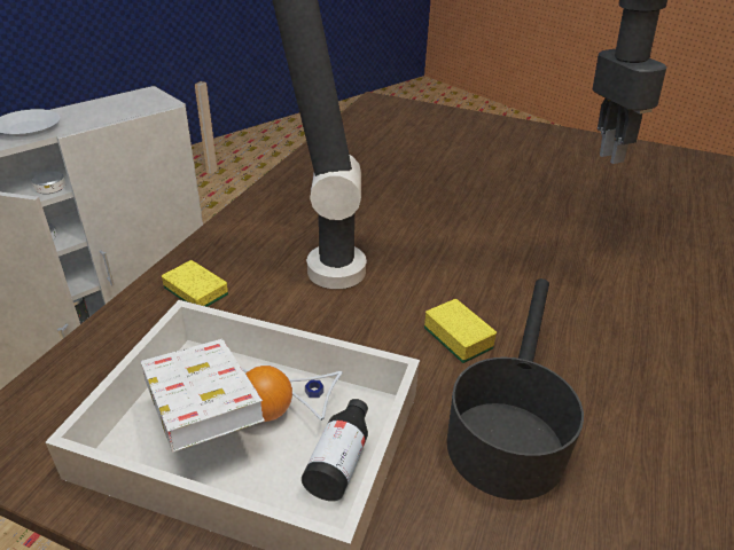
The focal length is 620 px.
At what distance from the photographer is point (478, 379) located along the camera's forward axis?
2.920 ft

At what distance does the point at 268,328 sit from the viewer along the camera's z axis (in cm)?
94.5

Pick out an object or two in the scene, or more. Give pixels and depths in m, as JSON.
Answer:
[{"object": "book", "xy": [201, 394], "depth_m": 0.789}, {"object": "sponge", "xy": [195, 284], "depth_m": 1.102}, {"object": "bottle", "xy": [337, 453], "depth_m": 0.781}, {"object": "pot", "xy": [514, 419], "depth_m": 0.905}]

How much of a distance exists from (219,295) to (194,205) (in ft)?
3.508

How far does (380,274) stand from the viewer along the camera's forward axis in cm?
119.3

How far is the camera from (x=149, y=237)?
6.661 ft

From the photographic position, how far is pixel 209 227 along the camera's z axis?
1311 mm

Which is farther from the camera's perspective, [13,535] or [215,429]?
[13,535]

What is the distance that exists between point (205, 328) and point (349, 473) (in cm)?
35.8

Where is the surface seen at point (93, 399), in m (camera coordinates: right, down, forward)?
(-0.364, 0.166, 0.821)

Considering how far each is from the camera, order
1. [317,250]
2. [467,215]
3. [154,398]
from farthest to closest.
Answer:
[467,215] > [317,250] > [154,398]

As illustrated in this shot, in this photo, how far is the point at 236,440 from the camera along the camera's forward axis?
86.2 centimetres

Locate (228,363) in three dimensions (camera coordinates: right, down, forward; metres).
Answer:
(-0.191, 0.123, 0.852)

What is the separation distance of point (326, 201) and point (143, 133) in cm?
104.6

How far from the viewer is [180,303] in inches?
38.89

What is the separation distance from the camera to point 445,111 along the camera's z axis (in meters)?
1.877

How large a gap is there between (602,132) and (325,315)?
0.565 metres

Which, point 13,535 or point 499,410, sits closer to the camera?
point 499,410
